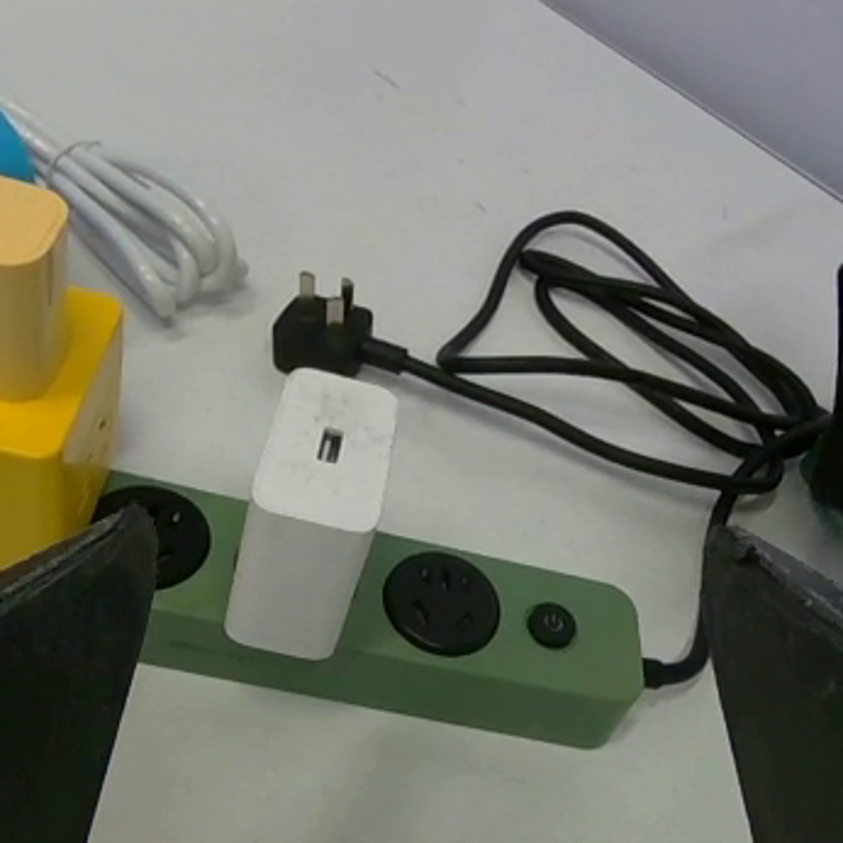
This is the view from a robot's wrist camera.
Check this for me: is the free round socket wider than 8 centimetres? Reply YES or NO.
NO
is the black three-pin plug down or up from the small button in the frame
Up
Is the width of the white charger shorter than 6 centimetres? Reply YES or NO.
YES
